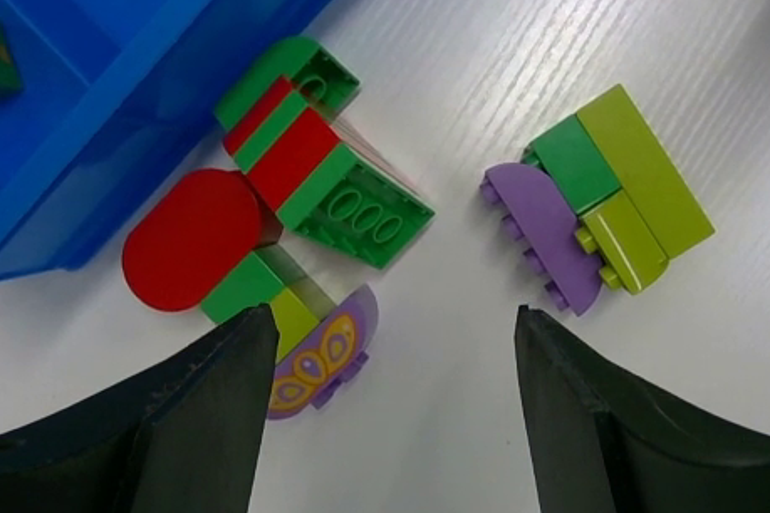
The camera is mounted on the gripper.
Sanity check: how long is the lime brick at pixel (614, 232) really?
About 0.031 m
